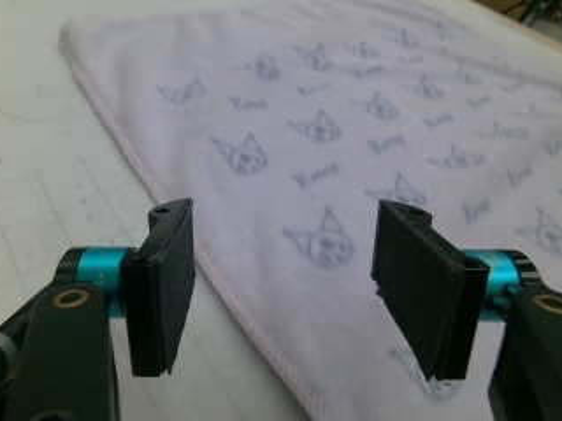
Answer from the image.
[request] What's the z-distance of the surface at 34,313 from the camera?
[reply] 5.9 cm
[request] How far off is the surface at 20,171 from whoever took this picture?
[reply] 15.5 cm
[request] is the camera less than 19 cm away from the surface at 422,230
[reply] yep
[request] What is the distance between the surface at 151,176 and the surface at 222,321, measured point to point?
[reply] 7.7 cm
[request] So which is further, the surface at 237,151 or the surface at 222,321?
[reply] the surface at 237,151
